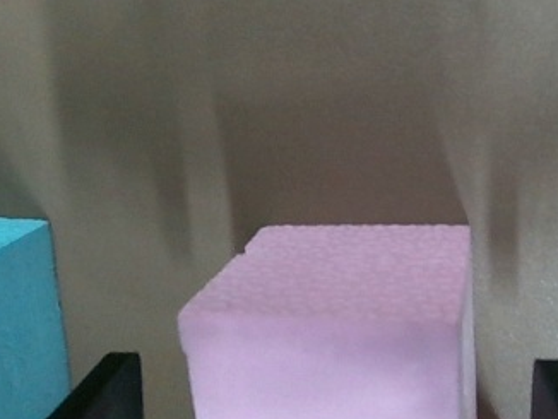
> Estimate the distance between the fingertips and the pink block @ 334,383. Measure in centimetres. Digits only.
3.9
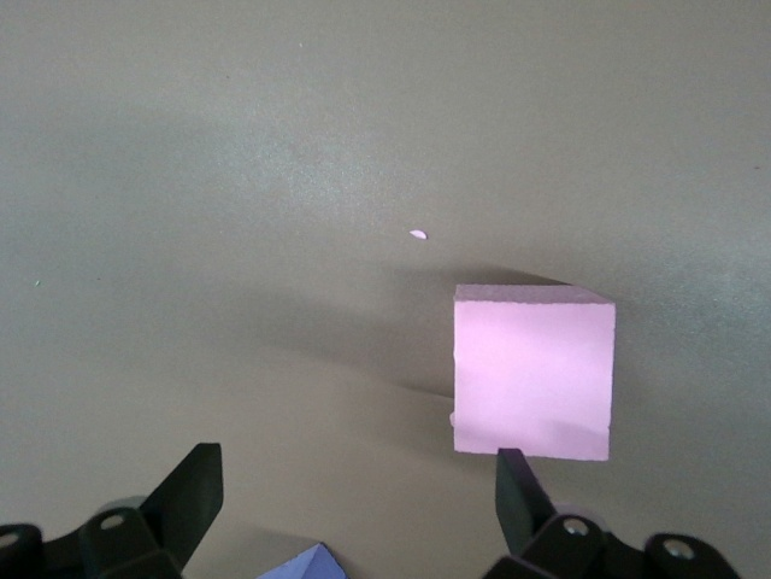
> Estimate the distance between the fingertips and the pink block @ 533,373. Measure in centimetres. Digits only.
7.4
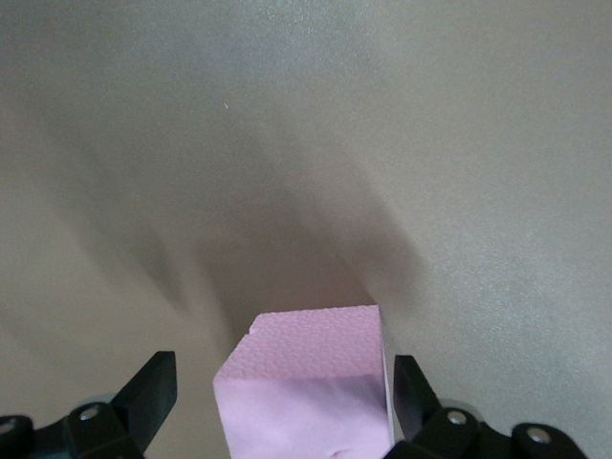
> Estimate the distance between the fingertips and the pink cube @ 305,382. Measure in centimetres. Digits only.
4.2
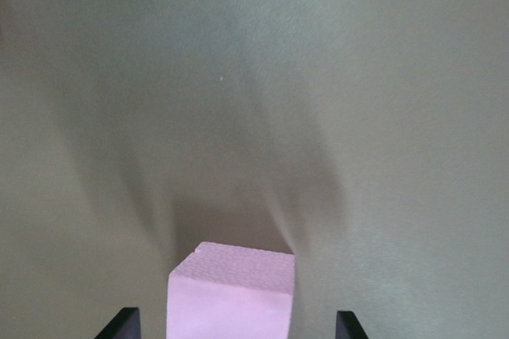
> Estimate the distance between the fingertips and the loose pink block @ 229,329. Measure in centimetres. Digits only.
1.0
